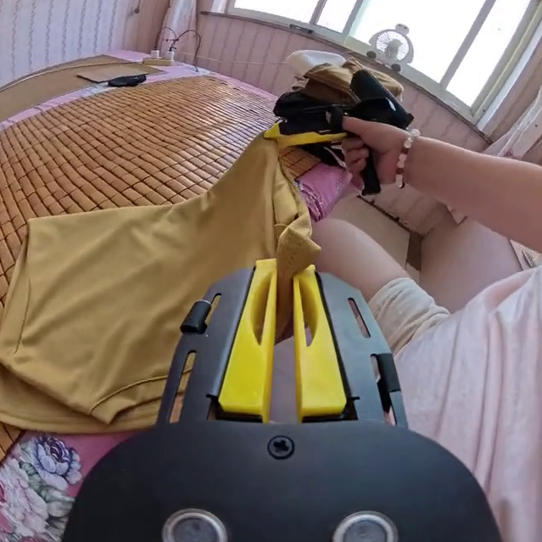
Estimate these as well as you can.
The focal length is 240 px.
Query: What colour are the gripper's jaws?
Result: Bright yellow
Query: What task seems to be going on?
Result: Handling or folding a garment on a bed
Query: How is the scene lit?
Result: By bright daylight from the window
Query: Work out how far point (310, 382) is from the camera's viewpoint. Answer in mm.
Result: 67 millimetres
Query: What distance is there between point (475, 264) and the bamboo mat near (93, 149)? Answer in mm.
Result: 1503 millimetres
